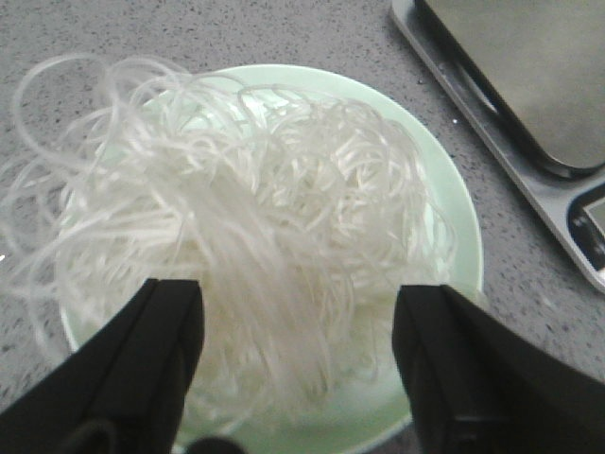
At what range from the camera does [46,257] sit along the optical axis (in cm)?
21.6

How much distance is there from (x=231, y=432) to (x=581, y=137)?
7.85 inches

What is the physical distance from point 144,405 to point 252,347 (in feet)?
0.251

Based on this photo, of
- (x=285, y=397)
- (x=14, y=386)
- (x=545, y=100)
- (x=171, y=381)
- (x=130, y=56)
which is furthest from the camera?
(x=130, y=56)

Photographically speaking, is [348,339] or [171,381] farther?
[348,339]

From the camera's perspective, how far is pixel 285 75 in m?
0.246

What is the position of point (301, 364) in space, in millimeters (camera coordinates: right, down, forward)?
(-1, 50, 148)

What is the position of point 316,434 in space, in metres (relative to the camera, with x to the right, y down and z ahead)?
(0.005, 0.086, 0.176)

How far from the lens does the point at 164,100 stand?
224 millimetres

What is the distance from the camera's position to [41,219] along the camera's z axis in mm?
224

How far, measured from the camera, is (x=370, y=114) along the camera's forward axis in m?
0.200

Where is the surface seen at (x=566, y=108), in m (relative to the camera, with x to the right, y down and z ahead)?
(0.127, -0.047, 0.225)

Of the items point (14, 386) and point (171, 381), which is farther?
point (14, 386)

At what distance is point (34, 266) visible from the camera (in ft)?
0.703

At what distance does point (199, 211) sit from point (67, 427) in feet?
0.284

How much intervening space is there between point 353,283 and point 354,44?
17.3cm

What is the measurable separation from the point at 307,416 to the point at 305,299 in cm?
6.0

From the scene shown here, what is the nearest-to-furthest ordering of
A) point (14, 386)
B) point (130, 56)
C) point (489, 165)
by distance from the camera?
1. point (14, 386)
2. point (489, 165)
3. point (130, 56)

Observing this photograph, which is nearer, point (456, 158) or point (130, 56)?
point (456, 158)

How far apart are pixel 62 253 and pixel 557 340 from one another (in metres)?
0.210

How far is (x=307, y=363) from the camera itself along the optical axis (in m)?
0.148

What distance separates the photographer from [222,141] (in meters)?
0.169

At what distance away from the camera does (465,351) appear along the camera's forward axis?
0.087 metres
